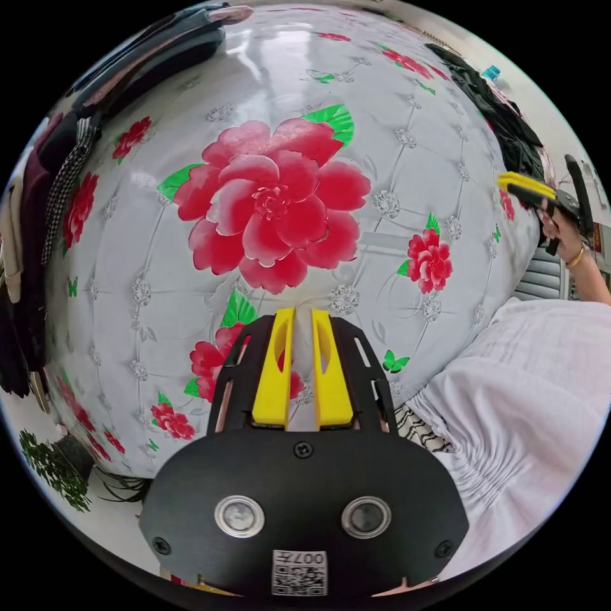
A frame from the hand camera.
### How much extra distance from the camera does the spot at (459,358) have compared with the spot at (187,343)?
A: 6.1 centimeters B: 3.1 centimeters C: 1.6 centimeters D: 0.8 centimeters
B

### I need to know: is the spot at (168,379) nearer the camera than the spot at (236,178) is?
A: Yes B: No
B

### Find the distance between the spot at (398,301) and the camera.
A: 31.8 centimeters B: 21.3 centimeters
B

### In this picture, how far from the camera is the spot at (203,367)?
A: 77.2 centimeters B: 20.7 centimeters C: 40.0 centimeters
B

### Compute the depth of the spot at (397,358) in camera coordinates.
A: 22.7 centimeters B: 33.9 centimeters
A

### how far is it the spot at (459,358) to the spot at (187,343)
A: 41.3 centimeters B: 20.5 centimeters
A

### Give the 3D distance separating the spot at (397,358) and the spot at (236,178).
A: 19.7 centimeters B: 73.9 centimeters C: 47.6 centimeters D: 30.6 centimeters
D

